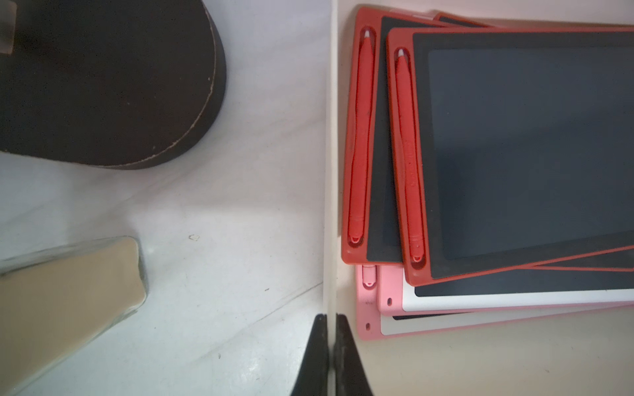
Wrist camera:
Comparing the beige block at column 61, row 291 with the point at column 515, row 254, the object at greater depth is the point at column 515, row 254.
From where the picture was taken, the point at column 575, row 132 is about fourteen centimetres away.
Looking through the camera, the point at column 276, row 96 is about fifteen centimetres away.
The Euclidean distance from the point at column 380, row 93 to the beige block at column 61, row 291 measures seventeen centimetres.
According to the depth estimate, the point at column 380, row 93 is thirteen centimetres from the camera.
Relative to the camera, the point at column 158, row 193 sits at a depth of fourteen centimetres.
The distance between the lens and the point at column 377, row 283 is fourteen centimetres.
